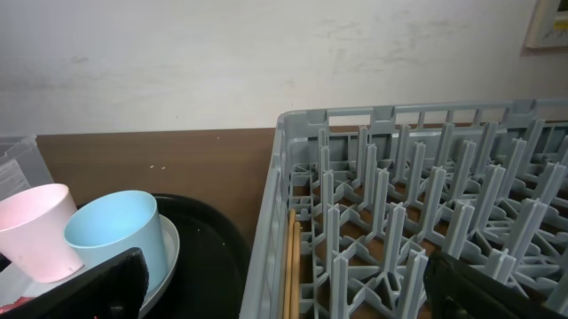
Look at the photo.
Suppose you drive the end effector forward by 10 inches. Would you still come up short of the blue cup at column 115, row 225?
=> no
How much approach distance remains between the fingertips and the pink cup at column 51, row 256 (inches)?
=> 5.6 inches
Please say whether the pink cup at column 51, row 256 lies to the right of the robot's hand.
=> no
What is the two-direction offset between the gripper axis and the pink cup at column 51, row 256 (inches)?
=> 9.0 inches left and 5.3 inches down
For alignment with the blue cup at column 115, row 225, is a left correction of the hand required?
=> yes
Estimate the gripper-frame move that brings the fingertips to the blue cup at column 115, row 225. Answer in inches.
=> 6.6 inches left, 4.3 inches down and 6.4 inches forward
